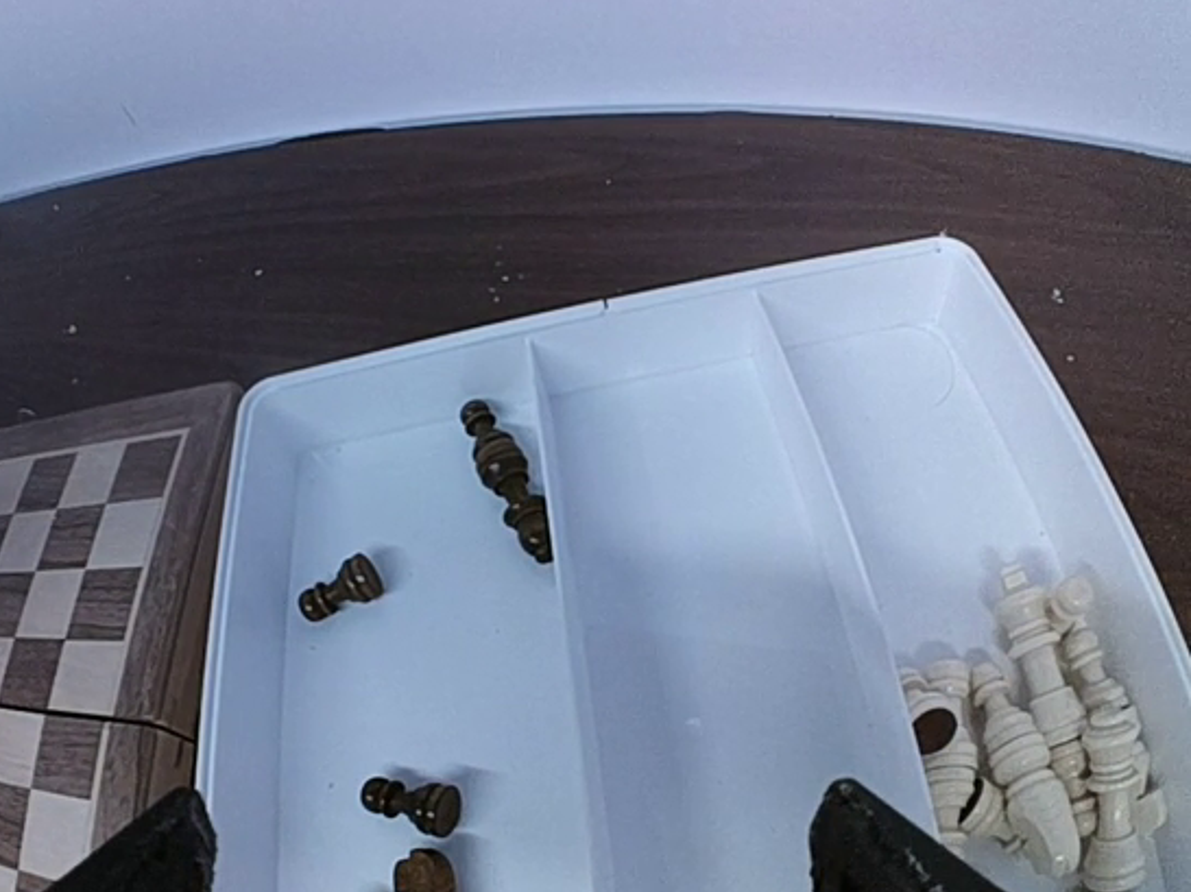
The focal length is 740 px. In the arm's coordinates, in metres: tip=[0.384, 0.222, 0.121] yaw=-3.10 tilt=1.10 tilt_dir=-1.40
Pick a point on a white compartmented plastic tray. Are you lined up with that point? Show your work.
White compartmented plastic tray: pixel (795, 463)
Going straight down, the gripper lands at: (607, 879)
Gap right in the image ≈ 0.070 m
Gap up in the image ≈ 0.121 m
Image right, in the arm's axes = (cos(yaw), sin(yaw)) = (cos(-3.10), sin(-3.10)) = (-0.999, -0.042)
Image up, in the arm's axes = (-sin(yaw), cos(yaw)) = (0.042, -0.999)
Move = gap right × image right + gap up × image up = 0.070 × (-0.999, -0.042) + 0.121 × (0.042, -0.999) = (-0.065, -0.124) m
New position = tip + move = (0.384, 0.222) + (-0.065, -0.124) = (0.319, 0.098) m
Distance to move = √((-0.065)² + (-0.124)²) = 0.140 m
Lined up (within 0.02 m)? 0.140 ≥ 0.02, so no
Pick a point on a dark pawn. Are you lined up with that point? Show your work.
Dark pawn: pixel (432, 805)
Going straight down, the gripper lands at: (607, 879)
Gap right in the image ≈ -0.046 m
Gap up in the image ≈ 0.022 m
Image right, in the arm's axes = (cos(yaw), sin(yaw)) = (cos(-3.10), sin(-3.10)) = (-0.999, -0.042)
Image up, in the arm's axes = (-sin(yaw), cos(yaw)) = (0.042, -0.999)
Move = gap right × image right + gap up × image up = -0.046 × (-0.999, -0.042) + 0.022 × (0.042, -0.999) = (0.047, -0.020) m
New position = tip + move = (0.384, 0.222) + (0.047, -0.020) = (0.431, 0.202) m
Distance to move = √(0.047² + (-0.020)²) = 0.051 m
Lined up (within 0.02 m)? 0.051 ≥ 0.02, so no
